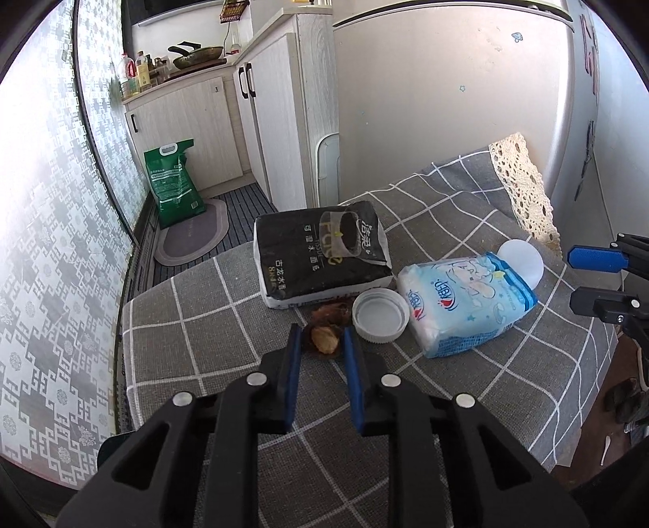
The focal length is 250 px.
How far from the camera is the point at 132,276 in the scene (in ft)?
2.234

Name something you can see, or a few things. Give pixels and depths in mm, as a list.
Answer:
- white lid (380,317): 125 mm
- white tub (523,260): 128 mm
- grey checked tablecloth (211,325): 127 mm
- blue tissue pack (463,305): 110 mm
- green bag (175,183): 1024 mm
- black tissue pack (321,256): 135 mm

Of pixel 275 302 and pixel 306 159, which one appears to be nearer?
pixel 275 302

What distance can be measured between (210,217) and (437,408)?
1.244 m

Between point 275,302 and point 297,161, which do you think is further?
point 297,161

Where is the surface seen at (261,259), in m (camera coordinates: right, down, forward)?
(-0.033, -0.005, 0.132)

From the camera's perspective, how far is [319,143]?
0.481 meters

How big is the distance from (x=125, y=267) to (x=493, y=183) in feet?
3.174

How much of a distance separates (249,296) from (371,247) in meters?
0.077

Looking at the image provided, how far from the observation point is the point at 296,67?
366 millimetres

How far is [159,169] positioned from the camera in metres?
0.972

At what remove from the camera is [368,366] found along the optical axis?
0.088m

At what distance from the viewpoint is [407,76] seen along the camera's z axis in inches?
8.95

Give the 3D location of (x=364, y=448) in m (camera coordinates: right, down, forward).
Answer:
(0.017, 0.074, 0.082)

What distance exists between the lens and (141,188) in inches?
41.48

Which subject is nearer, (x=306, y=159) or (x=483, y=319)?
(x=483, y=319)

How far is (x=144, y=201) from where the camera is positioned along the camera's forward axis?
108.1 cm

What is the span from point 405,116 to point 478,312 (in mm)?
277
